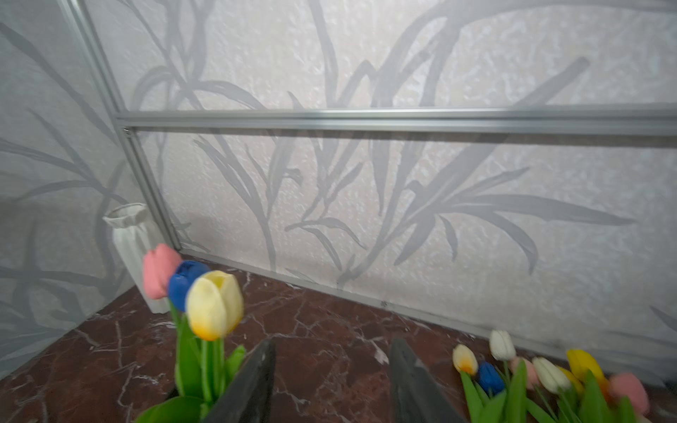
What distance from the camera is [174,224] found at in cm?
78.6

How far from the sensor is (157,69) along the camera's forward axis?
1.777 feet

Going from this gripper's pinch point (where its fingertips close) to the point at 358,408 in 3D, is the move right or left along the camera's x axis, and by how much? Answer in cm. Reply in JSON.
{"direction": "right", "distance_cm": 4.7}

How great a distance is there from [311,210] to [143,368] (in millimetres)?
438

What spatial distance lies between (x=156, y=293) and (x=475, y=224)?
0.472 metres

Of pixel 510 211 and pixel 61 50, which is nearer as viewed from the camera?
pixel 510 211

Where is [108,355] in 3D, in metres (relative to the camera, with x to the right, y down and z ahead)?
(-0.454, 0.273, 0.486)

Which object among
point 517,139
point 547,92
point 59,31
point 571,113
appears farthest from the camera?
point 59,31

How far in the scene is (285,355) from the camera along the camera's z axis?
463mm

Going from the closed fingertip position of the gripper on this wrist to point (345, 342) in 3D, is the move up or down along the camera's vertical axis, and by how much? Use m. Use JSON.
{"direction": "down", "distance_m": 0.192}

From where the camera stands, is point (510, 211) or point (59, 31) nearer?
point (510, 211)

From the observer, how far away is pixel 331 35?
0.386m

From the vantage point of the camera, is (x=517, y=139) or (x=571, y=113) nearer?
(x=571, y=113)

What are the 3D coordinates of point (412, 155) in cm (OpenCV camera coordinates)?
(14.6, -9.4, 42.0)

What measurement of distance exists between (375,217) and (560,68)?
1.099 feet

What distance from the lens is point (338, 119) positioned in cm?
40.6

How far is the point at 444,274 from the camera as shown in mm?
494

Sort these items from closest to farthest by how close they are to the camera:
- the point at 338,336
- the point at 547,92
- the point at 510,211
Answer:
the point at 547,92 < the point at 510,211 < the point at 338,336

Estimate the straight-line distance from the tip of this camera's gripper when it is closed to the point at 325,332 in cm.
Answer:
44.4

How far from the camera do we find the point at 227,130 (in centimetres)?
54.5

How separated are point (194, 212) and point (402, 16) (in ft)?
2.260

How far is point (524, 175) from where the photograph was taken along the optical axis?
1.208ft

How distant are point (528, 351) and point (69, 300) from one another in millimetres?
1043

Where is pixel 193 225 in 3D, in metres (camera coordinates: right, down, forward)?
(-0.430, 0.036, 0.750)

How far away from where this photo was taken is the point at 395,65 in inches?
14.59

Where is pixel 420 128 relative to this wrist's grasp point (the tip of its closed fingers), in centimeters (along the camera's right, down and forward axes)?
(13.6, -17.0, 26.2)

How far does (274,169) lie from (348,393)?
0.435 meters
